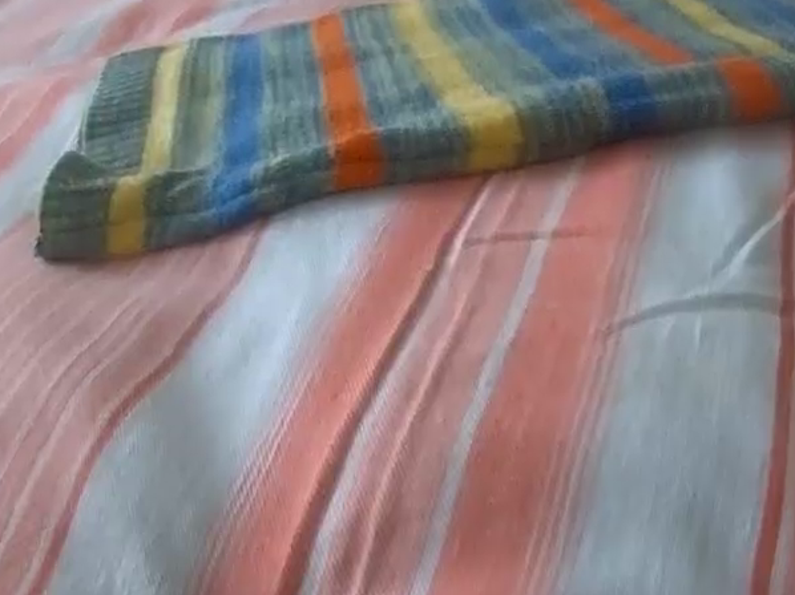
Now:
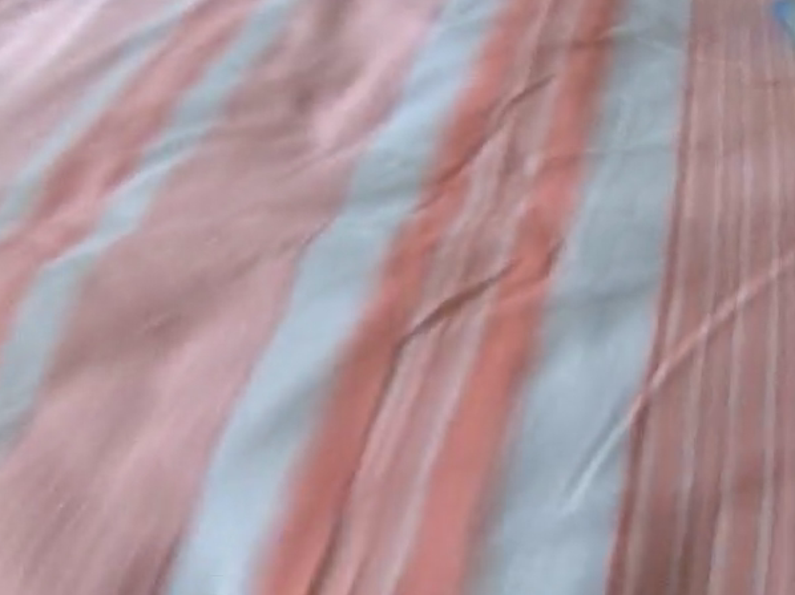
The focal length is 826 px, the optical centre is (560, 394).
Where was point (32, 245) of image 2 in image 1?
[88, 62]
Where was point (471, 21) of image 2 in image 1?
out of view
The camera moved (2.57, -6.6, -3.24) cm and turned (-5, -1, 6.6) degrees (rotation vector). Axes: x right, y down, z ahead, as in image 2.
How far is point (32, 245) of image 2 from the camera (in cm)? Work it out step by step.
In image 1: (88, 62)
Lens distortion: too large to triangulate
Estimated depth ≈ 28.1 cm
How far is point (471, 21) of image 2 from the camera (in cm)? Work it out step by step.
In image 1: out of view, so can't triangulate
Estimated depth ≈ 32.8 cm
